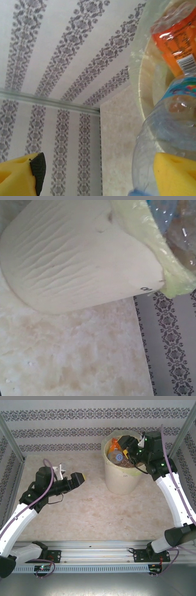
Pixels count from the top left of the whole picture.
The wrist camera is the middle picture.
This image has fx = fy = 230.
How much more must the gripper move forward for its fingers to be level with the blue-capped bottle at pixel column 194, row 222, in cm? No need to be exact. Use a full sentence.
Looking down the gripper's axis, the fingertips are behind the blue-capped bottle at pixel column 194, row 222 by 19 centimetres.
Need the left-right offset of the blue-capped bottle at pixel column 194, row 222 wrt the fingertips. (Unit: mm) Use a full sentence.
Measured sideways from the fingers, the position of the blue-capped bottle at pixel column 194, row 222 is 90 millimetres to the right.
